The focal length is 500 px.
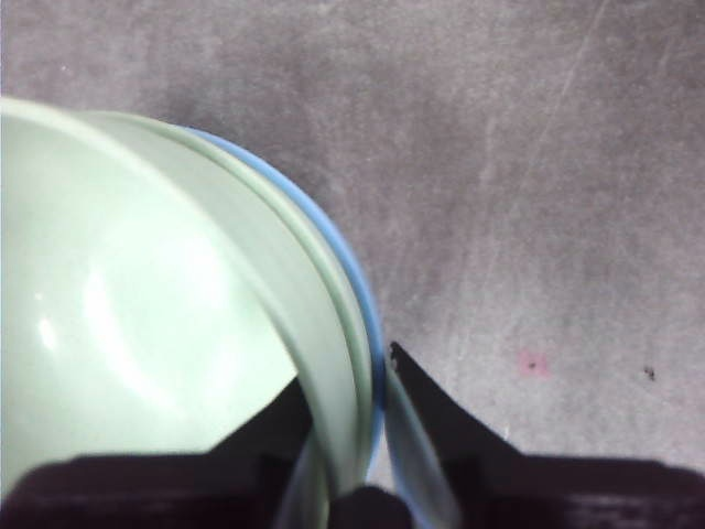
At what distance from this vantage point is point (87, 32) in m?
0.213

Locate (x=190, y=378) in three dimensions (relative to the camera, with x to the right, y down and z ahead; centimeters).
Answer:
(-5.4, 3.6, 15.6)

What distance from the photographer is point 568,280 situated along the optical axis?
0.175m

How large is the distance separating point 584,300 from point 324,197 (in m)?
0.101

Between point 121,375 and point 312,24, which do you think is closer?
point 121,375

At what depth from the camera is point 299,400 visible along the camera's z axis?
98 millimetres

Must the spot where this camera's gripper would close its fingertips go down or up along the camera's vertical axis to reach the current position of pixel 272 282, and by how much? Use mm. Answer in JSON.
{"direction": "up", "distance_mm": 22}

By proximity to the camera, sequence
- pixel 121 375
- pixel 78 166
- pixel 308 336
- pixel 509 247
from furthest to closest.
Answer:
pixel 509 247 → pixel 121 375 → pixel 78 166 → pixel 308 336

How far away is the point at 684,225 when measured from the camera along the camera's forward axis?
0.547 feet

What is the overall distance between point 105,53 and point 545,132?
0.596 ft

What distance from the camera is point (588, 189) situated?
173 mm

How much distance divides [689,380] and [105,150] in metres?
0.184

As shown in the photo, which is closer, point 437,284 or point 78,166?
point 78,166

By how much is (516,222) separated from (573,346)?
48mm

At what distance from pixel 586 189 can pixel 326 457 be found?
0.131m

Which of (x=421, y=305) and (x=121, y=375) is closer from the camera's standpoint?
(x=121, y=375)

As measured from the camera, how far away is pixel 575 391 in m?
0.175

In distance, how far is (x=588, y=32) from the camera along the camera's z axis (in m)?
0.172

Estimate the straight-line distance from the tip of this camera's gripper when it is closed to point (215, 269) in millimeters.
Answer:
52

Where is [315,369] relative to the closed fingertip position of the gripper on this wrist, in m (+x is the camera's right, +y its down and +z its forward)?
(-0.008, -0.006, -0.043)

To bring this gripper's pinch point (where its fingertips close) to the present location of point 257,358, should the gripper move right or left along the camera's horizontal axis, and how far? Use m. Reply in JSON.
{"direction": "left", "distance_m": 0.032}

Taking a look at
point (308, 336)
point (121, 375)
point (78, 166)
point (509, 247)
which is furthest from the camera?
point (509, 247)

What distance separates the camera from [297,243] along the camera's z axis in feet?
0.355

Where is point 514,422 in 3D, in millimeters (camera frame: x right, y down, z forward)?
(55, 58, 179)

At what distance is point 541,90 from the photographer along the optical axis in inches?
6.92

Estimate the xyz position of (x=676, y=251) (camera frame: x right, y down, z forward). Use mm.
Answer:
(106, -4, 167)

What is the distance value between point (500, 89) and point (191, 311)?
13.1cm
